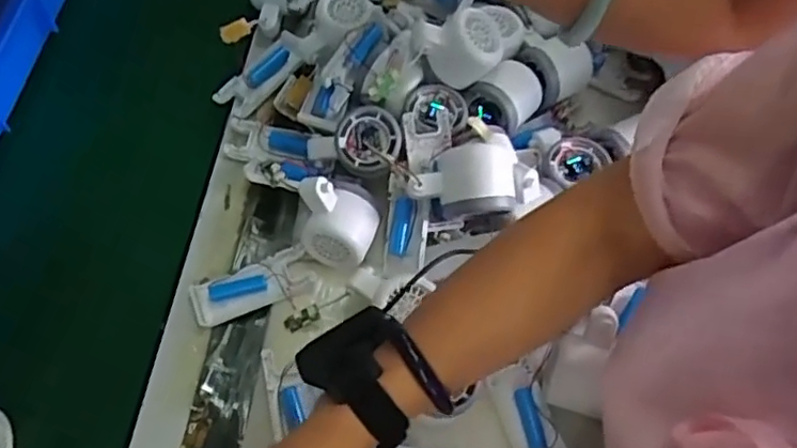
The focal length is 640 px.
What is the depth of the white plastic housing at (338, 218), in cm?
53.6
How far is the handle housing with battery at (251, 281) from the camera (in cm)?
56.0
